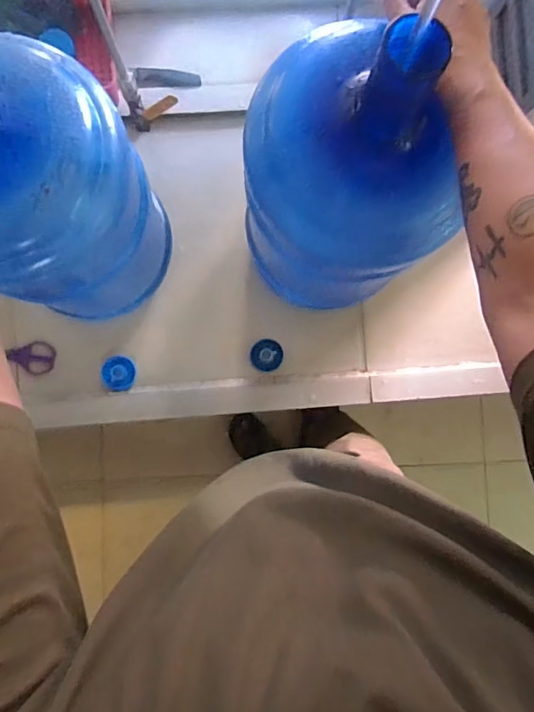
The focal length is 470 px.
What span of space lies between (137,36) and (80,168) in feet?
1.73

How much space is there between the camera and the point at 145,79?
0.82m

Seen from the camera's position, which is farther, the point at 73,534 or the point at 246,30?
the point at 73,534

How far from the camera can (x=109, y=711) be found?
0.19 metres

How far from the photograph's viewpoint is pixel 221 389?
0.79 m

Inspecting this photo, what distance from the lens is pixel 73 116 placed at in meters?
0.45

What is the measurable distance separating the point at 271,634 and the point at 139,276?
1.914 feet

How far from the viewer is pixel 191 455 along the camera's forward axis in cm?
149.6

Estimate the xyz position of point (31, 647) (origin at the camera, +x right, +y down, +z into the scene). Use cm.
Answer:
(-10.3, 12.8, 20.7)

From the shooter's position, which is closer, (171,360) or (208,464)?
(171,360)

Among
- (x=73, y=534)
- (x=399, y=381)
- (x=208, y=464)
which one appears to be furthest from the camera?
(x=208, y=464)

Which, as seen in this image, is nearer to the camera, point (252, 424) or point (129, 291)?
point (129, 291)

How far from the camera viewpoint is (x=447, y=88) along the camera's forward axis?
1.322 ft

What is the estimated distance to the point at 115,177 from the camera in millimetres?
488

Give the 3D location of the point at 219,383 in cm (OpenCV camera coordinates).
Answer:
(-7.9, 4.6, 79.6)

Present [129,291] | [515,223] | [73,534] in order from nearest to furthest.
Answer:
[515,223]
[129,291]
[73,534]

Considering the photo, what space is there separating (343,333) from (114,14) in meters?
0.67

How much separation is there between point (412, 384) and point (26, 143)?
2.114 ft

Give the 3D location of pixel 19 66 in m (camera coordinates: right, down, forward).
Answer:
(-0.235, -0.275, 0.450)

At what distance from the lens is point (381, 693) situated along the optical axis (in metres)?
0.19

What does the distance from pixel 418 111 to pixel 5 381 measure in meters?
0.40

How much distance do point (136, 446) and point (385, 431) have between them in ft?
2.60

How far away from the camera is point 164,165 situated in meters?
0.84
